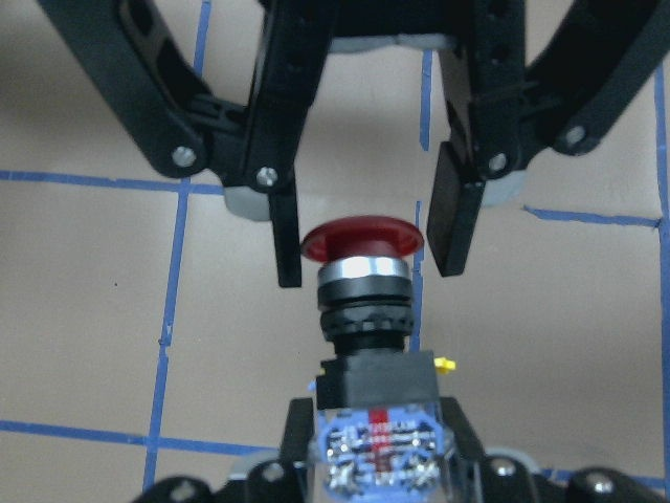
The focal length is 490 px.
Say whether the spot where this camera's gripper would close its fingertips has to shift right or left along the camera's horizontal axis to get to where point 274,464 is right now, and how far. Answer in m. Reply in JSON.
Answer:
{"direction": "left", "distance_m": 0.026}

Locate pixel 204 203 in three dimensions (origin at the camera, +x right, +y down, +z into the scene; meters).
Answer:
(-0.133, -0.048, 0.489)

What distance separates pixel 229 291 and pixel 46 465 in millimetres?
236

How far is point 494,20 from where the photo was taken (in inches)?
4.14

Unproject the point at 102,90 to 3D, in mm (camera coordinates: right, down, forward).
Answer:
(-50, -35, 104)

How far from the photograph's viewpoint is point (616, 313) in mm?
462

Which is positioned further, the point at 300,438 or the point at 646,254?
the point at 646,254

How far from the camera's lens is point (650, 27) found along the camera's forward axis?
0.343 feet

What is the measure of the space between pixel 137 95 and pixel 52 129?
0.480 metres

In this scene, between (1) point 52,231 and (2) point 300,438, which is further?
(1) point 52,231

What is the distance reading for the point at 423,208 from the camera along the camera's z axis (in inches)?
18.99

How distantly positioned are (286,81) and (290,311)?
14.84 inches

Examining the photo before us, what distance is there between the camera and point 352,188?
0.487 metres

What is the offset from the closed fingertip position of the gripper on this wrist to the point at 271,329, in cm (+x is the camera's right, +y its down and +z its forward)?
(-7.5, 1.8, 31.0)

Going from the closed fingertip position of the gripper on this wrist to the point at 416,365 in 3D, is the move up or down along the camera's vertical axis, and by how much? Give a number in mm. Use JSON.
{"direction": "up", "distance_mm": 26}

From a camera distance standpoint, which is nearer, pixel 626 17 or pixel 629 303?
pixel 626 17

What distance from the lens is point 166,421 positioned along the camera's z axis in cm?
46.0

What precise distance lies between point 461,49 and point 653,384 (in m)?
0.461

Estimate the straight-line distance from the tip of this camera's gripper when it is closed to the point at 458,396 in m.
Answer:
0.322

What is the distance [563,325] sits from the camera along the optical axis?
0.462 m

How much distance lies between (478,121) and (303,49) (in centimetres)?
4.7

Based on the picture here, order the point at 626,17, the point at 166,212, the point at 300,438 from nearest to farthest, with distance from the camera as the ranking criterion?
the point at 626,17 < the point at 300,438 < the point at 166,212

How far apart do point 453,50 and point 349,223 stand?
54 millimetres

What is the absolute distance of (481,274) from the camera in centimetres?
47.1

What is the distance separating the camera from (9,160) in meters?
0.501

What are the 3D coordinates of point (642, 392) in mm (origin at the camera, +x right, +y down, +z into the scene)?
(284, 131, 451)

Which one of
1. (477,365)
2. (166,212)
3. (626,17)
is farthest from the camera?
(166,212)
